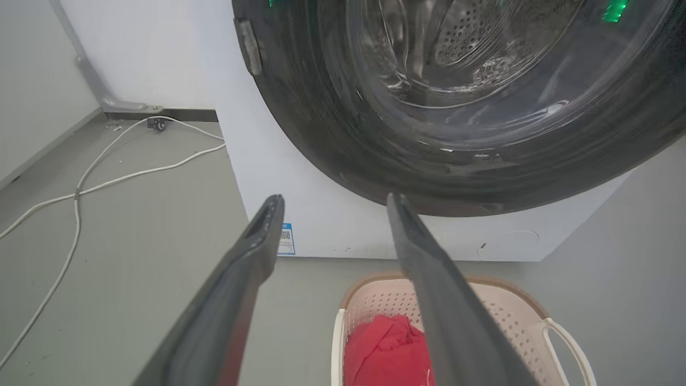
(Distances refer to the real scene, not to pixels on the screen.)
Operator: How far is the spot at pixel (331,237) away from the spot at pixel (401,33)?
Robot: about 363 mm
Operator: Depth to the spot at pixel (331,237), please.
Robot: about 518 mm
Operator: How far does the camera sit from the spot at pixel (517,280)?
Robot: about 555 mm
